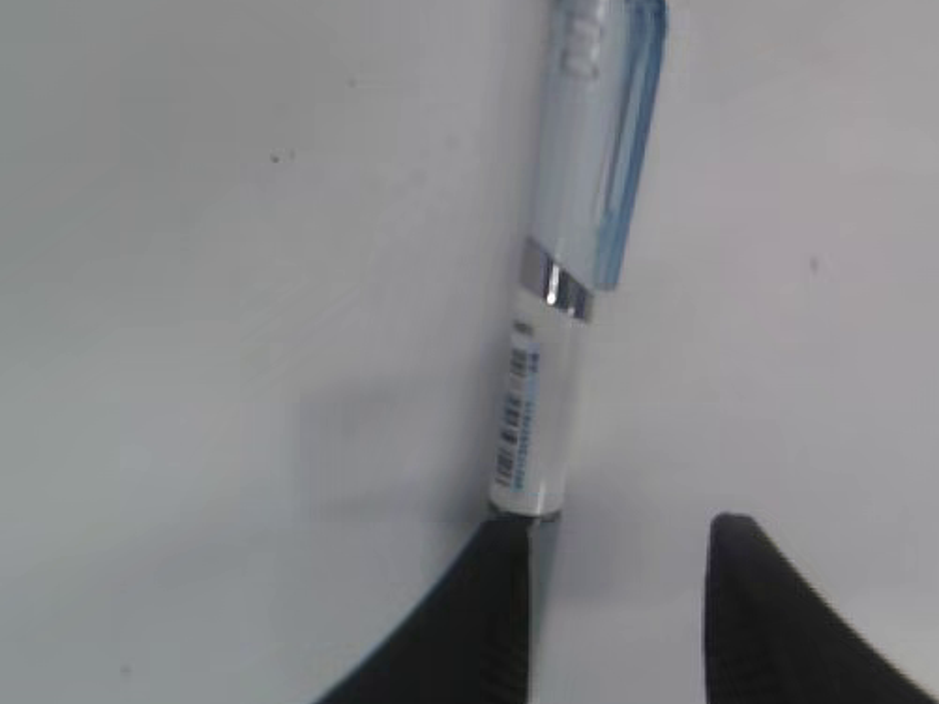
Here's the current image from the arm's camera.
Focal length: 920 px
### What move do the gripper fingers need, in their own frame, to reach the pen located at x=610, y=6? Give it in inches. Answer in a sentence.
The end effector reaches the pen with its fingertips after moving 0.0 inches to the left, 2.8 inches up and 1.1 inches forward.

